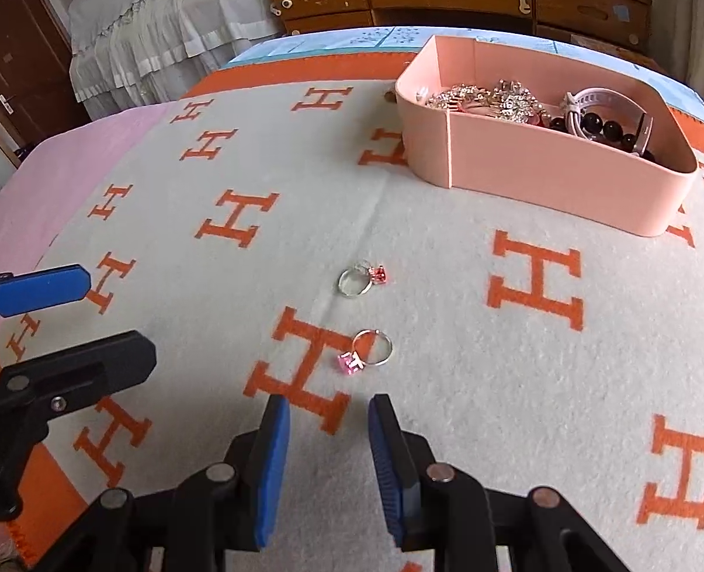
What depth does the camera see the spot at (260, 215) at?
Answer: About 20.6 centimetres.
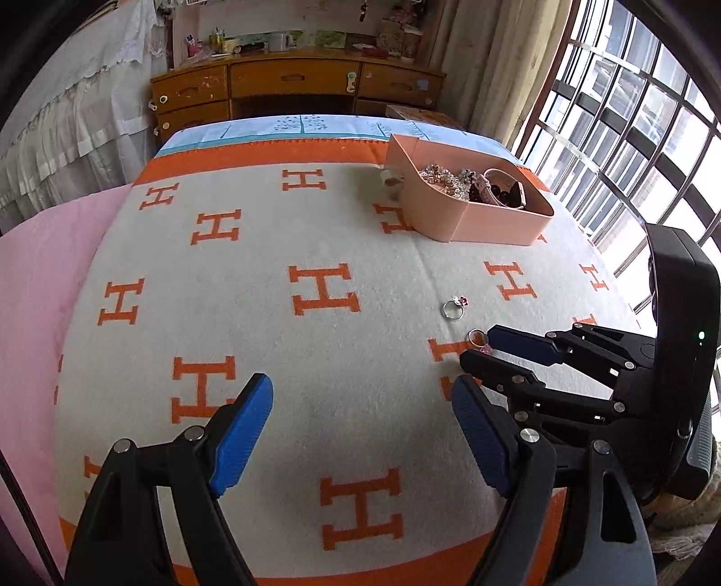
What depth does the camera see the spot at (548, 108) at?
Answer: About 62.3 centimetres.
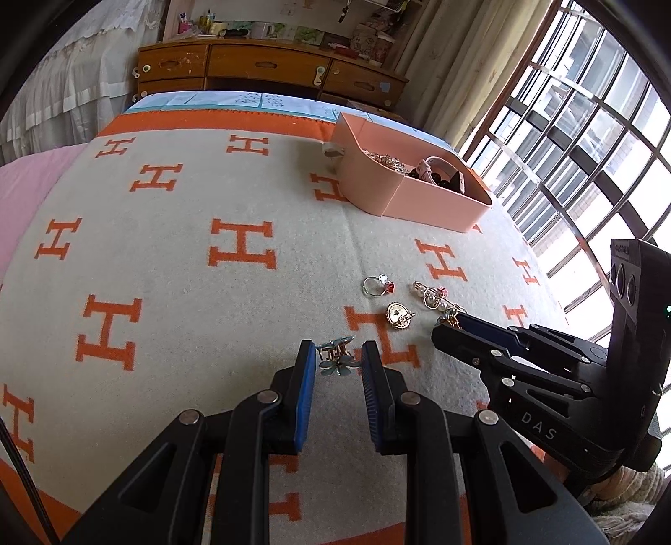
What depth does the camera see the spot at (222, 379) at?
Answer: About 11.8 centimetres.
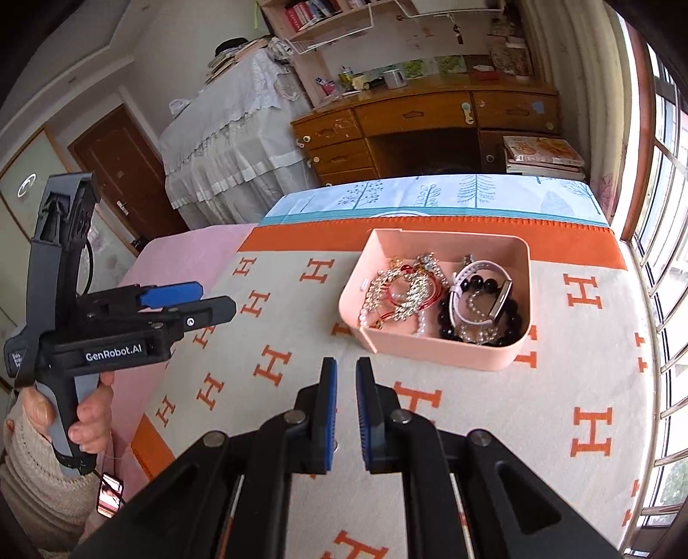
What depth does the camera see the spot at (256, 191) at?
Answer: About 141.8 centimetres.
